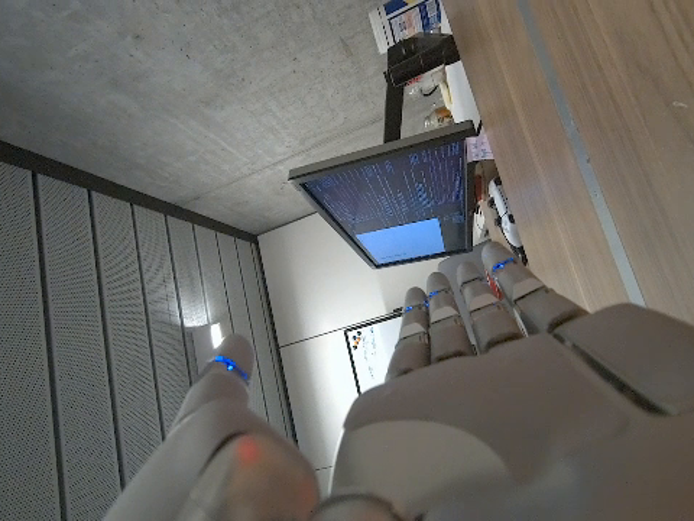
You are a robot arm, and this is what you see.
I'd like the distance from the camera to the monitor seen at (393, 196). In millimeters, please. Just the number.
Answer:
744
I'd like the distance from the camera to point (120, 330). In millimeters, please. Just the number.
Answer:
1491
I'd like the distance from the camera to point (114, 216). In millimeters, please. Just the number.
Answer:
1646
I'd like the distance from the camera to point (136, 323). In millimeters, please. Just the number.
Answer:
1568
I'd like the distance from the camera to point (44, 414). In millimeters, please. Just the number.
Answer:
1166
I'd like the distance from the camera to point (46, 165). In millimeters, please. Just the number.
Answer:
1448
